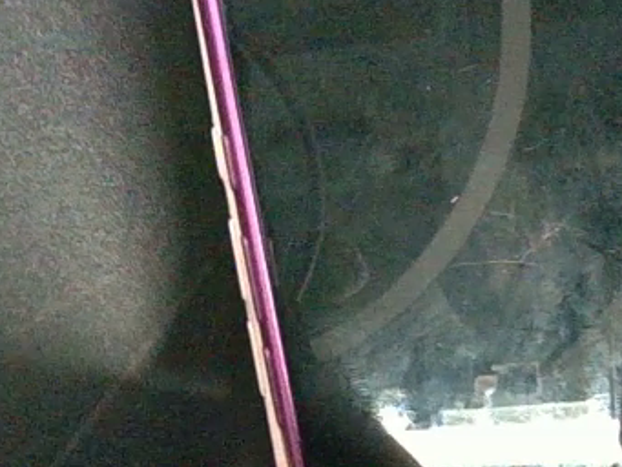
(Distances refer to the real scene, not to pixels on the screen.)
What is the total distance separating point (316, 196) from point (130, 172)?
0.90 inches

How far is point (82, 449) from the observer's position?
0.086 m

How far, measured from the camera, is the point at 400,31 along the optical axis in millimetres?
91

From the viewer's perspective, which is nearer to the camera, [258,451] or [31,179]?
[31,179]

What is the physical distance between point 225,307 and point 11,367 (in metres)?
0.029

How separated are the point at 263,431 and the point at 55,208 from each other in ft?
0.144

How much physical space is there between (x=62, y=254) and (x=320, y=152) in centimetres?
3.3

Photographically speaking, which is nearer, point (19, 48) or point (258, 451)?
point (19, 48)

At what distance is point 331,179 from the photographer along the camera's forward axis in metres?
0.089

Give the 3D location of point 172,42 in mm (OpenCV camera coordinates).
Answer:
(-17, -24, 94)

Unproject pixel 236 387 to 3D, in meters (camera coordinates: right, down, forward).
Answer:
(-0.010, 0.022, 0.101)

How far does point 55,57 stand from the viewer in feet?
0.276

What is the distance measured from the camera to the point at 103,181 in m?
0.088

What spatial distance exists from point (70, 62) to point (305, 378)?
0.152 ft

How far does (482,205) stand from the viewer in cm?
9.4

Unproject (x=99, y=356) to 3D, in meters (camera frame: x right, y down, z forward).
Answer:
(-0.026, 0.015, 0.088)

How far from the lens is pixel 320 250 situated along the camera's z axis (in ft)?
0.293

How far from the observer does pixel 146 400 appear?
0.092 meters

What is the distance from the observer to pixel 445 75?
92 millimetres

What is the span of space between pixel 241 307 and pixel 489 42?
49mm
